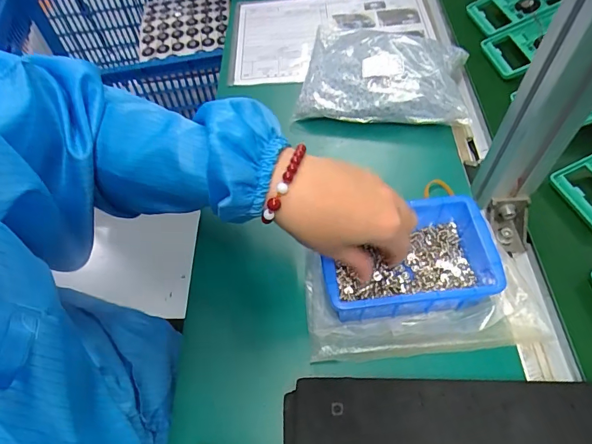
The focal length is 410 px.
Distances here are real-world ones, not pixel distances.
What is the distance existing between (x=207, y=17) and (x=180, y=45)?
0.344 ft

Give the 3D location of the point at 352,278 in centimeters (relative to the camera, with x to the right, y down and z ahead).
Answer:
(5.4, 5.4, 38.8)

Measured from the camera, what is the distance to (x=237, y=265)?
45.4 cm

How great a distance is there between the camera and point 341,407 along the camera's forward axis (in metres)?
0.314

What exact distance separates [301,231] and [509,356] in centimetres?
21.8

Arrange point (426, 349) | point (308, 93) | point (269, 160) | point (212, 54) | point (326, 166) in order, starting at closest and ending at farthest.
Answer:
point (269, 160) < point (326, 166) < point (426, 349) < point (308, 93) < point (212, 54)

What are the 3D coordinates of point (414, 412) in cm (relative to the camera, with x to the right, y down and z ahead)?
(8.9, 14.4, 30.8)

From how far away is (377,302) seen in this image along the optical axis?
1.098ft

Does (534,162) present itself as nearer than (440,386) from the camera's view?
No

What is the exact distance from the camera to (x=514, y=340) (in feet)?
1.158

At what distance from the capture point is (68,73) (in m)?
0.314

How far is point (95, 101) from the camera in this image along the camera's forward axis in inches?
12.72

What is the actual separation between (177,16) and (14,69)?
2.942 feet

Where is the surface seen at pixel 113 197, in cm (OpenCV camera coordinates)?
(-15.5, -2.0, 34.7)

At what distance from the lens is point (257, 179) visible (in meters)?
0.280

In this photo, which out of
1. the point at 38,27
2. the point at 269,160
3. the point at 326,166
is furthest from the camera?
the point at 38,27

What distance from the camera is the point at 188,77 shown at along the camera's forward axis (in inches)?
37.98

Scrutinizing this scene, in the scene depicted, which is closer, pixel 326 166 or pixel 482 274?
pixel 326 166

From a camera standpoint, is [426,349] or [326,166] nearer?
[326,166]

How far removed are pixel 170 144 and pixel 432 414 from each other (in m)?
0.281

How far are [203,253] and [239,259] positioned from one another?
0.131 ft

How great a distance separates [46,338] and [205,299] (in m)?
0.239

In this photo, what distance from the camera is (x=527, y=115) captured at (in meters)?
0.328
